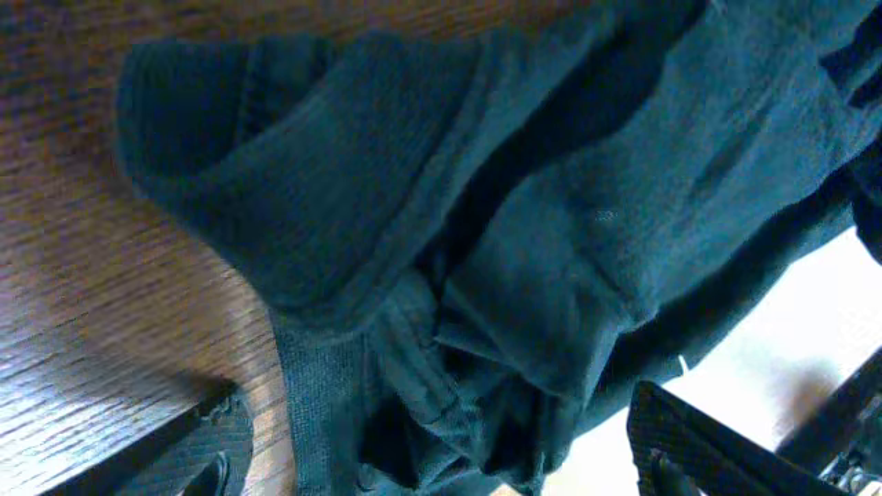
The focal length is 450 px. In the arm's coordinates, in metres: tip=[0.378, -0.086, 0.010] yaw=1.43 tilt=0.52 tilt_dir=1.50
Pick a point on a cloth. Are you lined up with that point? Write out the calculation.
Cloth: at (510, 207)
Where the gripper would land: (437, 407)
Error right in the image: about 0.013 m
Error up in the image: about 0.043 m
Image right, in the arm's axes = (cos(yaw), sin(yaw)) = (cos(1.43), sin(1.43)) = (0.140, 0.990)
Image up, in the arm's axes = (-sin(yaw), cos(yaw)) = (-0.990, 0.140)
Move = error right * image right + error up * image up = 0.013 * (0.140, 0.990) + 0.043 * (-0.990, 0.140) = (-0.041, 0.019) m
Goal = tip + move = (0.378, -0.086) + (-0.041, 0.019) = (0.337, -0.067) m
Distance to move = sqrt((-0.041)^2 + 0.019^2) = 0.045 m
Lined up (within 0.02 m)? 0.045 >= 0.02, so no
